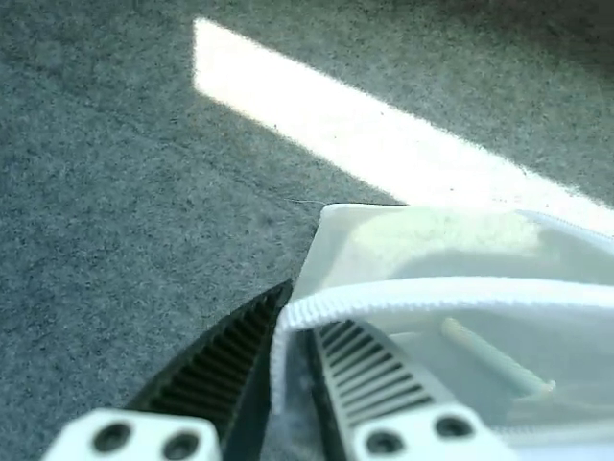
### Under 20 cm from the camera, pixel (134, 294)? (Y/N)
N

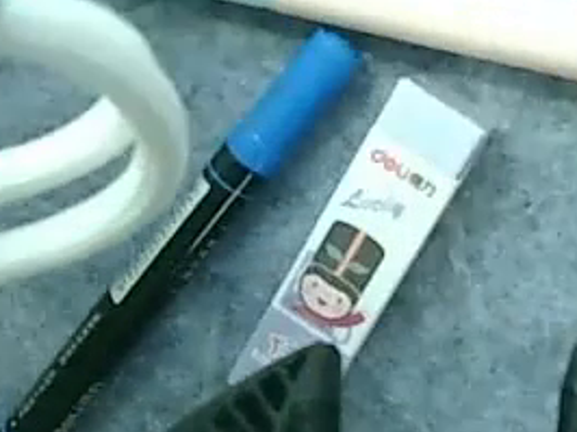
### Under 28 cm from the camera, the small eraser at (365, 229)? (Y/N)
Y

